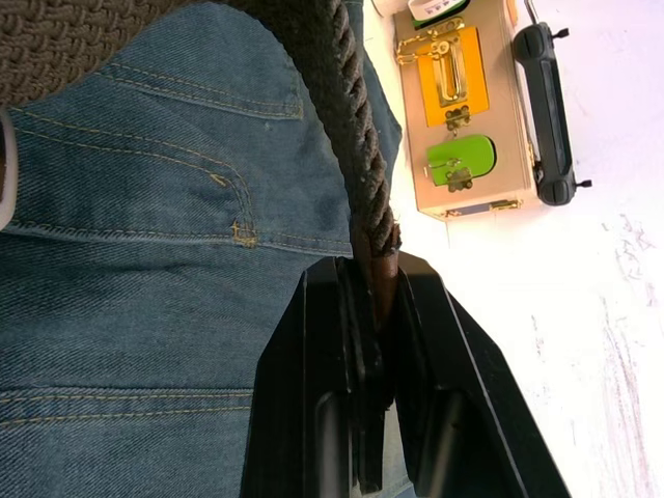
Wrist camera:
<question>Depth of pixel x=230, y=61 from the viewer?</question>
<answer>227 mm</answer>
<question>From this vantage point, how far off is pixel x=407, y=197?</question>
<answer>495 mm</answer>
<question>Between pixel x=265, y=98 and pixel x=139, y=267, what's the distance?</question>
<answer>135 mm</answer>
